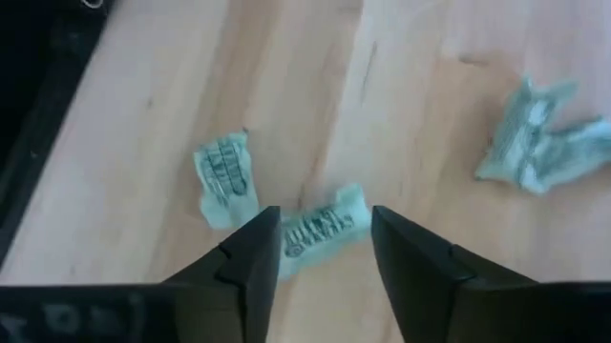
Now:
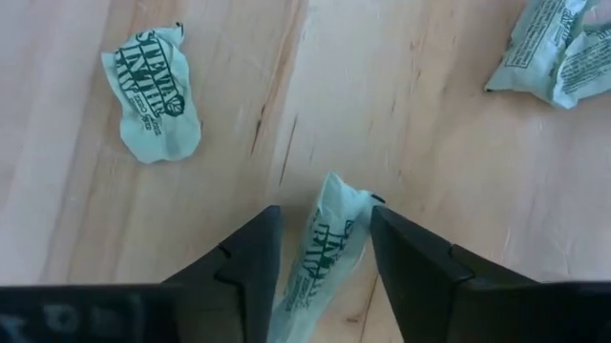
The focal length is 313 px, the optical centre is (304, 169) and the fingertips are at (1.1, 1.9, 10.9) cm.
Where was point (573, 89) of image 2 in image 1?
[543, 178]
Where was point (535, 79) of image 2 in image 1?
[508, 173]
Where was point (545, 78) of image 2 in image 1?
[515, 171]
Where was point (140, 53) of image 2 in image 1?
[220, 153]
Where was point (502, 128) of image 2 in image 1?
[489, 208]
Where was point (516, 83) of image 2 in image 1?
[496, 173]
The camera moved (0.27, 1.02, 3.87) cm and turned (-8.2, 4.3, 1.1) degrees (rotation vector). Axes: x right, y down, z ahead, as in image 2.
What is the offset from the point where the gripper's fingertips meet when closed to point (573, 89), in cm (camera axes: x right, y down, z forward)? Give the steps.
Same point in image 1: (543, 178)
Lens distortion: small
Corrected for the turn = (543, 178) rotated by (8.2, -4.3, -1.1) degrees = (509, 130)
Shift in x = 509 - 573 = -64 px
Pixels from centre = 509 - 304 = 205 px
Depth = (focal length · move right - pixels from centre · move ahead) / shift = (313 · 0.27 - 205 · 3.87) / (-64) = (84.51 - 793.35) / (-64) = -708.84 / (-64) = 11.1 cm
Right of the camera ≈ 9.7 cm
Down from the camera ≈ -2.9 cm
From the fingertips = (right, down, depth) - fingertips = (9.7, -2.9, 11.1) - (1.1, 1.9, 10.9) = (8.6, -4.8, 0.2) cm
Would closing now pinch that exact spot? no
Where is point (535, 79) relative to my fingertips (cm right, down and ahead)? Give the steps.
Same point in image 1: (508, 173)
Lens distortion: small
Corrected for the turn = (508, 173) rotated by (8.2, -4.3, -1.1) degrees = (477, 125)
Shift in x = 477 - 535 = -58 px
Pixels from centre = 477 - 304 = 173 px
Depth = (focal length · move right - pixels from centre · move ahead) / shift = (313 · 0.27 - 173 · 3.87) / (-58) = (84.51 - 669.51) / (-58) = -585 / (-58) = 10.1 cm
Right of the camera ≈ 7.6 cm
Down from the camera ≈ -3.0 cm
From the fingertips = (right, down, depth) - fingertips = (7.6, -3.0, 10.1) - (1.1, 1.9, 10.9) = (6.5, -4.9, -0.8) cm
Would closing now pinch that exact spot? no
